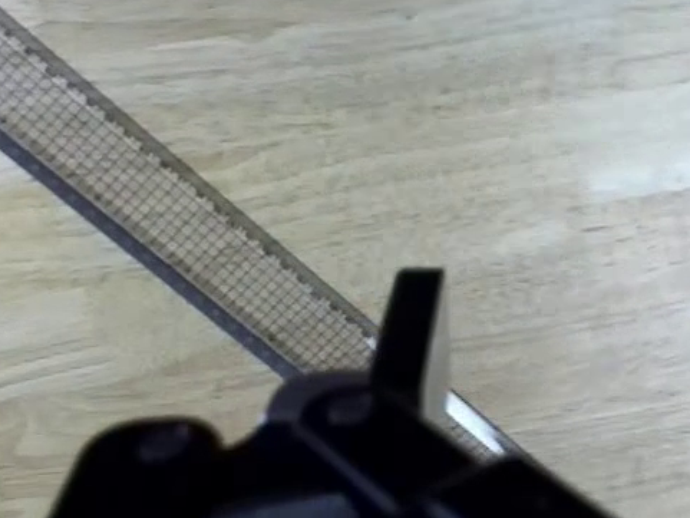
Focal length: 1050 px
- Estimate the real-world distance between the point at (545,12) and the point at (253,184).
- It comes to 15.1 cm.
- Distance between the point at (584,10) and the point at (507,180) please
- About 8.4 cm, straight-line.
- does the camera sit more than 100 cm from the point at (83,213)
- No
